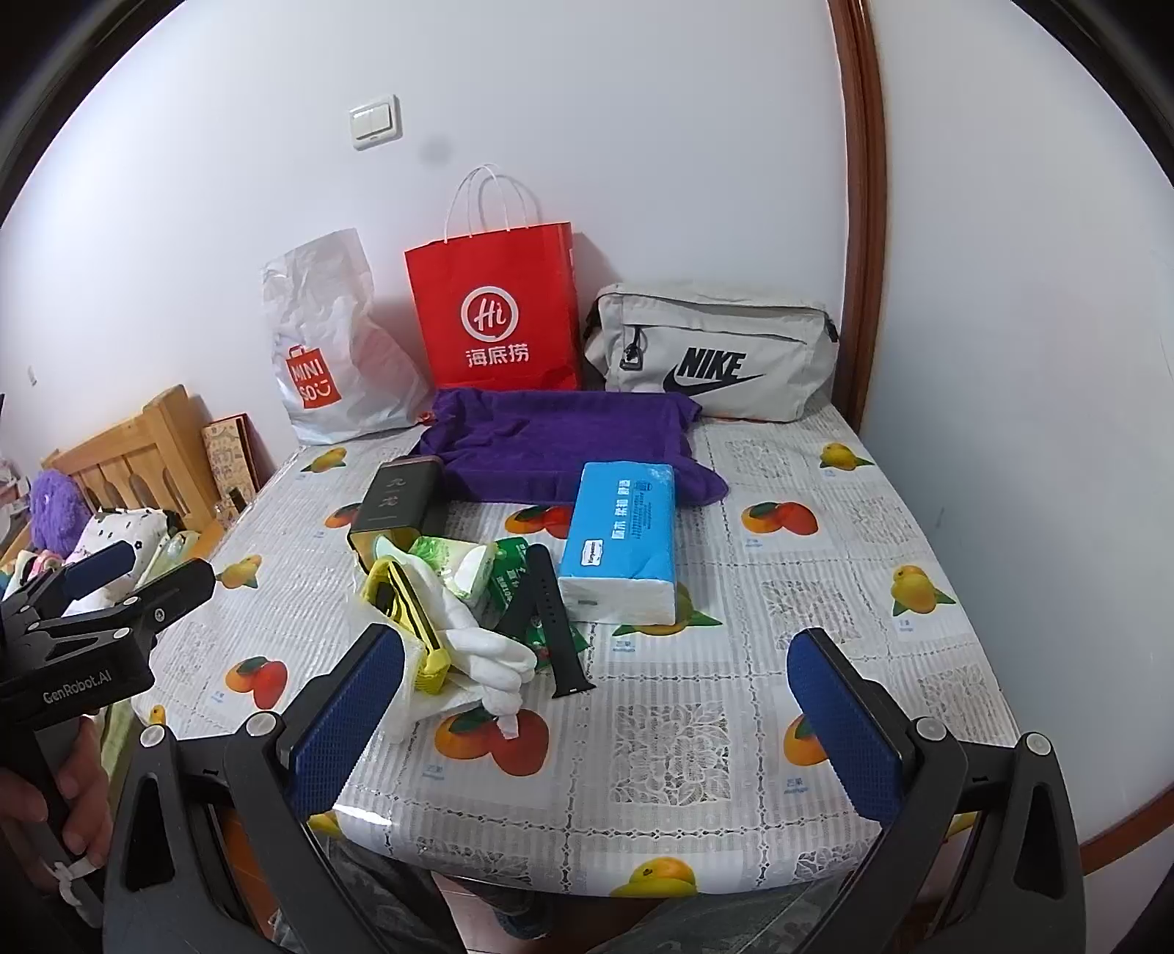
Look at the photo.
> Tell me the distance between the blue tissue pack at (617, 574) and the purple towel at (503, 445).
31.8 centimeters.
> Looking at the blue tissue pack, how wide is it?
8.6 centimeters.
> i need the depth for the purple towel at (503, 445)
58.8 centimeters.
